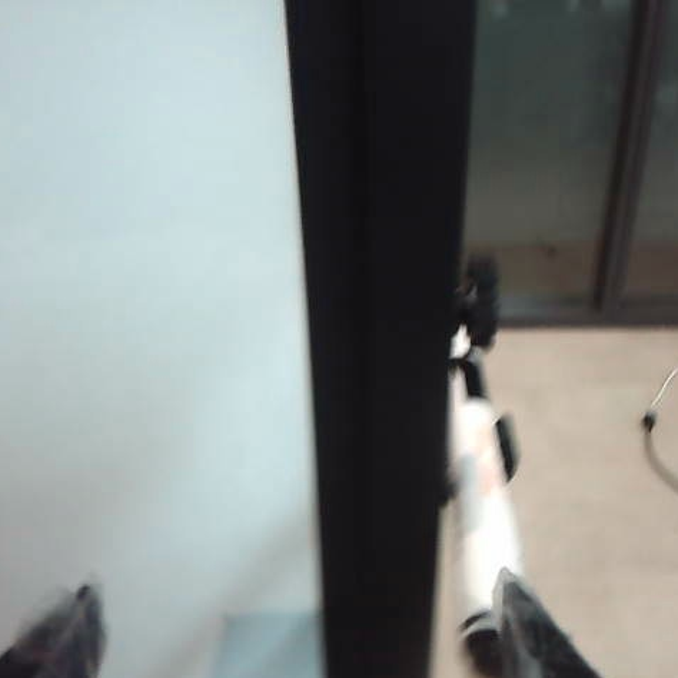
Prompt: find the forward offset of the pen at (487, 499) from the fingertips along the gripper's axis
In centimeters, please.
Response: 6.0

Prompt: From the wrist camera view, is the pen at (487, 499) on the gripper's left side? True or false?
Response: False

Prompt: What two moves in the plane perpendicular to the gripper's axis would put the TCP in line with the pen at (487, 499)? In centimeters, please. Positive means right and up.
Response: [4.0, -4.1]

